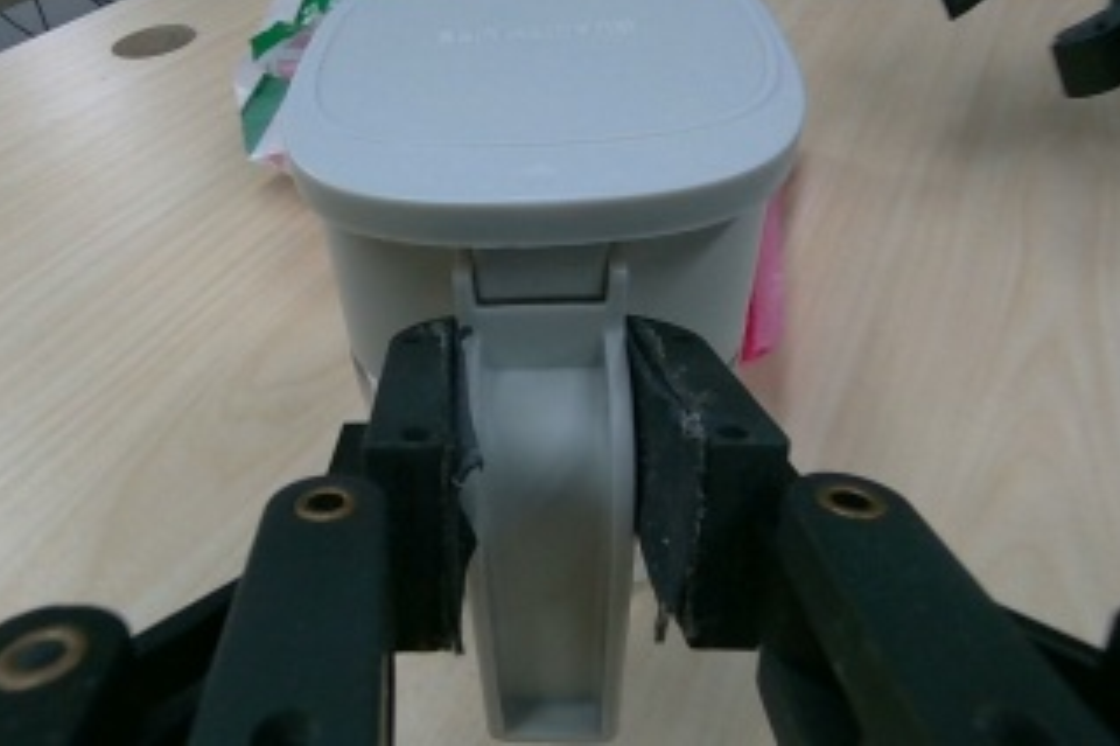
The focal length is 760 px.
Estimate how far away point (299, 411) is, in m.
0.221
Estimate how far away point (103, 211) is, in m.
0.309
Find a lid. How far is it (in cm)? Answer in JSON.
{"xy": [547, 99], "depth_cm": 9.6}
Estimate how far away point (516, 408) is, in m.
0.094
